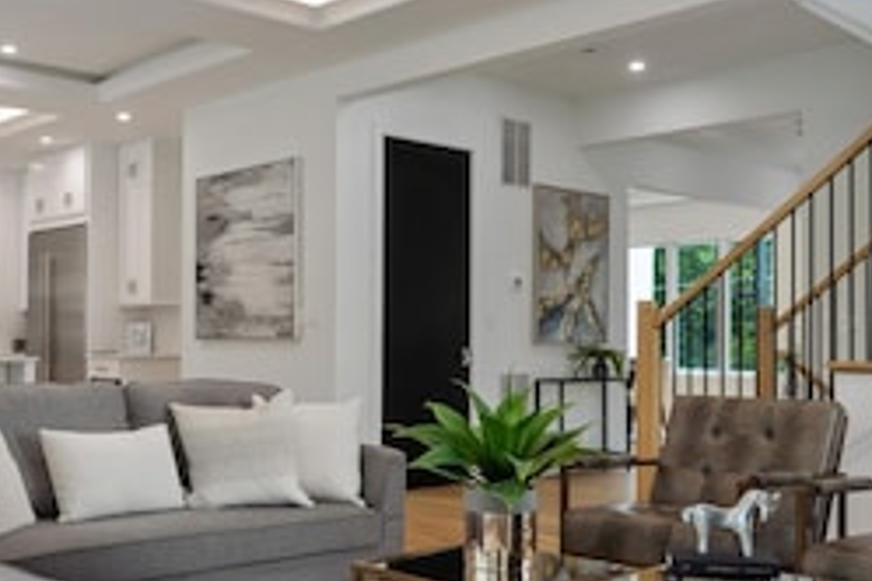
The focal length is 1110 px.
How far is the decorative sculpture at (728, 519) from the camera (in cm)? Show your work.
Edge pixels: (681, 513), (772, 513)
Real size ≈ 22.5 cm
Size in the image = 772 − 681 = 91 px
Distance = focal length × real size ÷ size in the image = 1110 × 22.5 ÷ 91 = 274.5 cm
